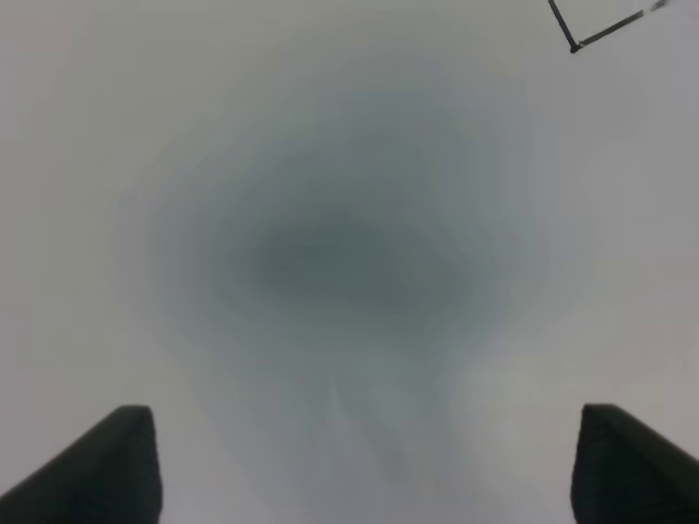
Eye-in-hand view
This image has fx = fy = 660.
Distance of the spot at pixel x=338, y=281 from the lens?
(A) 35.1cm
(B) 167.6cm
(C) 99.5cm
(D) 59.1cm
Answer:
A
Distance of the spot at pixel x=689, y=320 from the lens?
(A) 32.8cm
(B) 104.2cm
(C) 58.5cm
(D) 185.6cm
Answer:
A
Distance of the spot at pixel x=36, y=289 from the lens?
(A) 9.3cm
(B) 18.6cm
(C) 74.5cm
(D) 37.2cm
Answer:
D
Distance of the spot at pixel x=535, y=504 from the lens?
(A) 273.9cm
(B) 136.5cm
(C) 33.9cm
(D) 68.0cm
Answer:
C
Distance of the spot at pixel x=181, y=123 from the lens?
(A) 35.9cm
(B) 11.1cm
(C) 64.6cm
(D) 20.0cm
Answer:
A
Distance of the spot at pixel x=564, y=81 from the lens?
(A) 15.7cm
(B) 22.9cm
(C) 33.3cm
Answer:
C
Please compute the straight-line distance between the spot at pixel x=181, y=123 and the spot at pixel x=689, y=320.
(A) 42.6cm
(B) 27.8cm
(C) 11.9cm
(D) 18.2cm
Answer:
B
